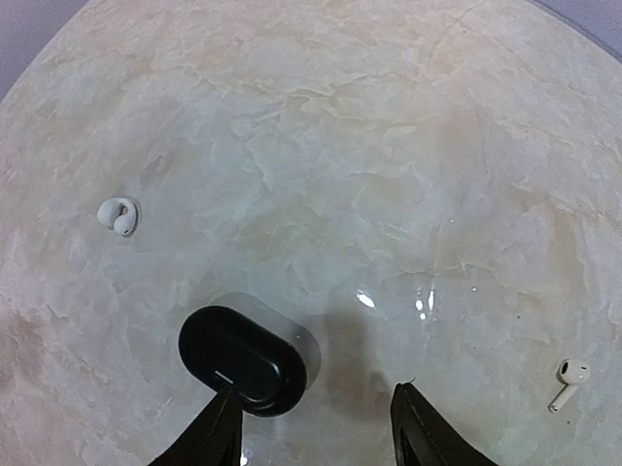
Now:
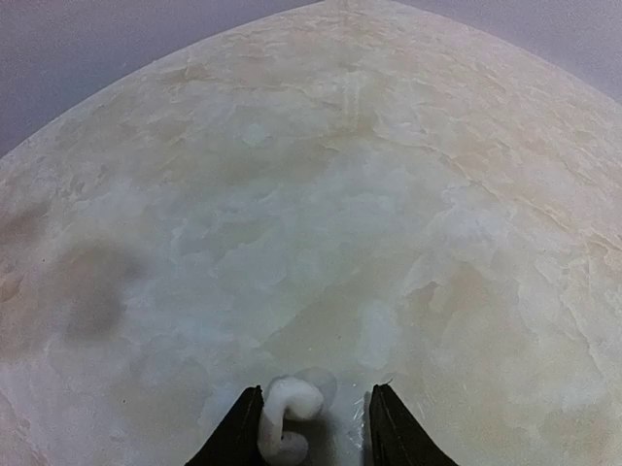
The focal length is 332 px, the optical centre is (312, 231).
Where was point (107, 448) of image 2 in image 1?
[40, 288]
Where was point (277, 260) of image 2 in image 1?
[94, 167]
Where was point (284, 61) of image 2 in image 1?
[112, 26]
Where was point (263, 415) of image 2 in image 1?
on the gripper
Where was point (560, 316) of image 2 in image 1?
[240, 158]
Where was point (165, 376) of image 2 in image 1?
[56, 241]
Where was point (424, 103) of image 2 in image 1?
[191, 28]
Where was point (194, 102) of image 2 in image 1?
[60, 82]
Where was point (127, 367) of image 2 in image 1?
[43, 245]
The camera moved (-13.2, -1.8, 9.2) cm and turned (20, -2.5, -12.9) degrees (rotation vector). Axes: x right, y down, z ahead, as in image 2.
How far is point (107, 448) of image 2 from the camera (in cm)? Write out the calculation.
Same point in image 1: (40, 288)
Lens distortion: too large to triangulate
Depth by eye ≈ 8.6 cm
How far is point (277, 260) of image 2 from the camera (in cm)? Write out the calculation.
Same point in image 1: (94, 167)
Lens distortion: too large to triangulate
Depth by eye ≈ 13.1 cm
